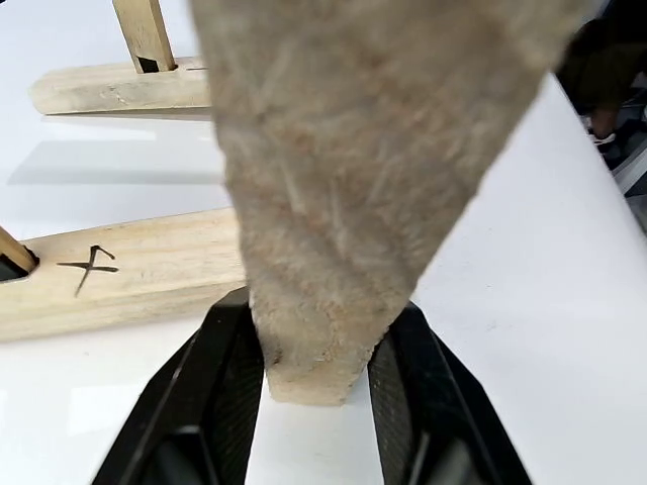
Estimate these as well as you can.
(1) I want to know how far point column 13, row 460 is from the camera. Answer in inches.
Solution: It's roughly 4.1in from the lens.
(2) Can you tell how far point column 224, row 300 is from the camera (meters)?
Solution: Around 0.076m.
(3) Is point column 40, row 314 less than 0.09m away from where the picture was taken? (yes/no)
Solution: no
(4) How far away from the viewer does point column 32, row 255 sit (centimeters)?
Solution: That's 13.4cm.
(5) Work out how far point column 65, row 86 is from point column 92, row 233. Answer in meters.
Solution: About 0.161m.
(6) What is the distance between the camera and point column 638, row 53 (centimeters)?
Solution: About 78.3cm from the camera.
